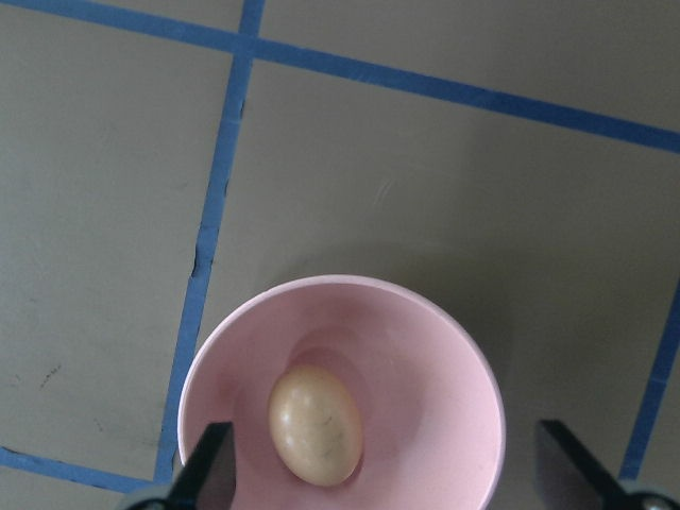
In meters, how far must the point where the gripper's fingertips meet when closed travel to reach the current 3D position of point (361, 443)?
0.08

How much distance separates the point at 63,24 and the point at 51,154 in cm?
6.5

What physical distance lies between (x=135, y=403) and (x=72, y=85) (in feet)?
0.55

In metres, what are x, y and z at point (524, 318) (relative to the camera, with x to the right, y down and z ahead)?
(0.092, 0.033, 0.251)

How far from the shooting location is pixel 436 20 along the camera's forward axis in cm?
23.7

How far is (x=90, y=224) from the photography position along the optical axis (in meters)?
0.25

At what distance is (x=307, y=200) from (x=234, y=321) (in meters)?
0.08

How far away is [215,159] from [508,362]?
7.18 inches

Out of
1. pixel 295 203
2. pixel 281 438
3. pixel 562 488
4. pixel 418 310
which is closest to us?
pixel 562 488

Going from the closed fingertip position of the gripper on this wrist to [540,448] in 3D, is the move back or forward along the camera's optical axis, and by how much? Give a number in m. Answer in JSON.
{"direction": "back", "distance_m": 0.019}

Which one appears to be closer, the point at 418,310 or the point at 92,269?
the point at 418,310

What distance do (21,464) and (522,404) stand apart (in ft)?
0.90

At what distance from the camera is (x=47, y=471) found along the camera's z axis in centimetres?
27.0

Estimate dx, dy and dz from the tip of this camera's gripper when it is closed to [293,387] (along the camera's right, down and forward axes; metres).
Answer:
(-0.035, 0.003, 0.066)

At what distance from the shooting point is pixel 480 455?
0.697 ft

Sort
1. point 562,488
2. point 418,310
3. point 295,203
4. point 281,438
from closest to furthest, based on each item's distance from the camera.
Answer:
1. point 562,488
2. point 418,310
3. point 281,438
4. point 295,203

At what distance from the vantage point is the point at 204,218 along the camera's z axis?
0.823 feet

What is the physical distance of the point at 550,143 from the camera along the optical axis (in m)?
0.24

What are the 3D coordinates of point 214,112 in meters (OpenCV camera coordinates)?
(-0.065, -0.071, 0.245)

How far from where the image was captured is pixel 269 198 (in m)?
0.25

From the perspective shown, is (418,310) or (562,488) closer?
(562,488)

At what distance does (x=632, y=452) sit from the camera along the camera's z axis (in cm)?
25.7

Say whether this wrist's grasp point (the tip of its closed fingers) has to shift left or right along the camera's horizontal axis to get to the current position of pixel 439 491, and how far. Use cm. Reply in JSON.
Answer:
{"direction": "right", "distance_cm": 3.2}

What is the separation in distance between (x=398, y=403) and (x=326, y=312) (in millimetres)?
63

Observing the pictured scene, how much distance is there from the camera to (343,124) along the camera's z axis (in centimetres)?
24.4

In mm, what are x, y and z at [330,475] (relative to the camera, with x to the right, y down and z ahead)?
(-6, 103, 228)

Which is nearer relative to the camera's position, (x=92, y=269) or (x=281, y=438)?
(x=281, y=438)
